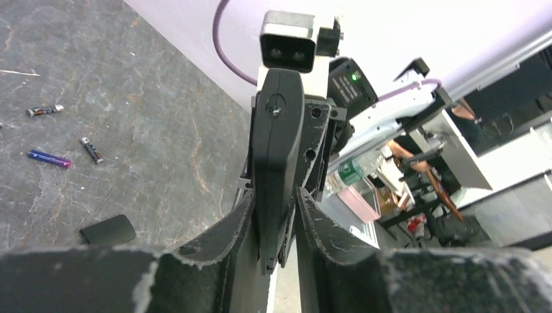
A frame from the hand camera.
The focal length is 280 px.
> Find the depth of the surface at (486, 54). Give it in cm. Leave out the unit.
70.9
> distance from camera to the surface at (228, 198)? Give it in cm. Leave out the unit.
56.1
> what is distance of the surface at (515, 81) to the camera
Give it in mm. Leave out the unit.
808
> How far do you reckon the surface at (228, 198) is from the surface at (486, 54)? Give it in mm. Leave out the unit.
732
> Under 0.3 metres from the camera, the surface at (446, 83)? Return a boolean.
False
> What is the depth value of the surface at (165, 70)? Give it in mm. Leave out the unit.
630
